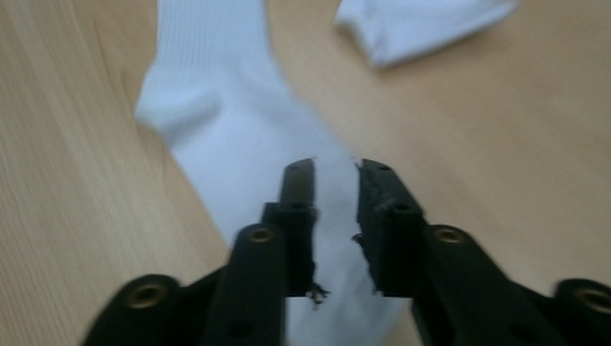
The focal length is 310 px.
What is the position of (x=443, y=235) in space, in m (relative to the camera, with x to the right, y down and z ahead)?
(0.032, 0.014, 0.072)

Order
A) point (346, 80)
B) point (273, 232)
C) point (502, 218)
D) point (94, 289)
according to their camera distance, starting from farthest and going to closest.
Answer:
point (346, 80) → point (502, 218) → point (94, 289) → point (273, 232)

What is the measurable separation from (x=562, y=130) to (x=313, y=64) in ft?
0.53

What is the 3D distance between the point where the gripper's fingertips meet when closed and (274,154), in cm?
7.3

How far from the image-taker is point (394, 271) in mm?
77

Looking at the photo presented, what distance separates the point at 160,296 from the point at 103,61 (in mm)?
197

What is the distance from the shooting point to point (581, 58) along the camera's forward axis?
0.21 m

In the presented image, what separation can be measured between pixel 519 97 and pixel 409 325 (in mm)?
159

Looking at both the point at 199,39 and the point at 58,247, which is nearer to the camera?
the point at 58,247

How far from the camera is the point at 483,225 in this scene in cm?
17.2

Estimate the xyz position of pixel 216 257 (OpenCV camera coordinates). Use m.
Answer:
(-0.045, 0.043, 0.160)

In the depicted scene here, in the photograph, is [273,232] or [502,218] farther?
[502,218]

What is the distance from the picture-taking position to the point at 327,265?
16.1 centimetres

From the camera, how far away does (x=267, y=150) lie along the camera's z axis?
0.587 feet

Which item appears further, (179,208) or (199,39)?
(199,39)

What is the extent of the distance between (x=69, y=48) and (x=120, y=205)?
0.12m

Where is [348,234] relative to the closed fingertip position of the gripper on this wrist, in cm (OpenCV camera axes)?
(1.4, 2.6, 5.4)

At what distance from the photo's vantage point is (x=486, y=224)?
0.565 ft

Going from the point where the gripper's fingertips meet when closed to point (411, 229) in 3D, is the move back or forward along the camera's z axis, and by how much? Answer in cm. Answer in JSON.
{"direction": "back", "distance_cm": 3.8}

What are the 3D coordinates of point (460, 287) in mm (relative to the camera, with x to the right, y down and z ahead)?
(27, 20, 55)

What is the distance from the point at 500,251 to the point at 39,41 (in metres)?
0.31

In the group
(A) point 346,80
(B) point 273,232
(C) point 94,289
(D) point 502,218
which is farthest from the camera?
(A) point 346,80

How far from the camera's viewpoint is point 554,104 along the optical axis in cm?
20.0

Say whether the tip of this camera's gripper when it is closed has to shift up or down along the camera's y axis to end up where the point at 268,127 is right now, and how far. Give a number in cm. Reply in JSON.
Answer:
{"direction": "up", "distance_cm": 3.3}

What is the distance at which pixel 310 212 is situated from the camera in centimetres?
7.7

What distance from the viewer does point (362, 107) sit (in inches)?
7.64
